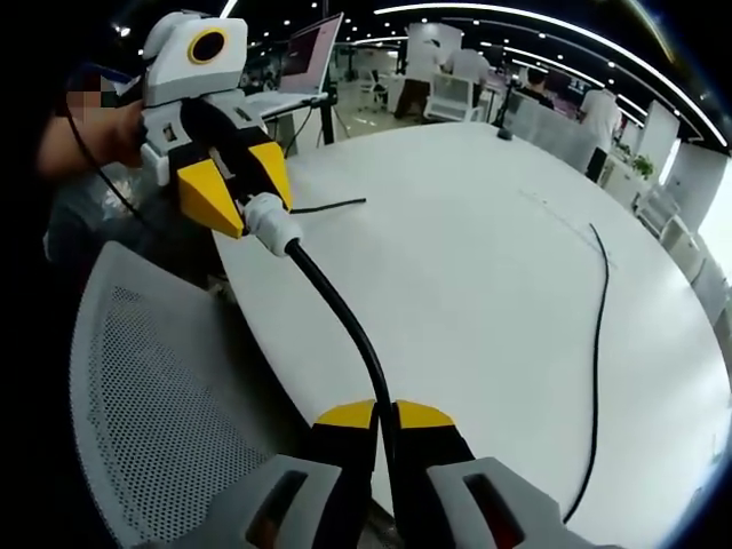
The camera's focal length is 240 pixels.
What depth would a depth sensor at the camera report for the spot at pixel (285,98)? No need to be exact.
About 46 centimetres.

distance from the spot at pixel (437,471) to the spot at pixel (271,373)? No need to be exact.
About 24 centimetres.

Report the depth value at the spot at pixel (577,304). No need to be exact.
About 27 centimetres.

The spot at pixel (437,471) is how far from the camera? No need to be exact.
About 5 centimetres.

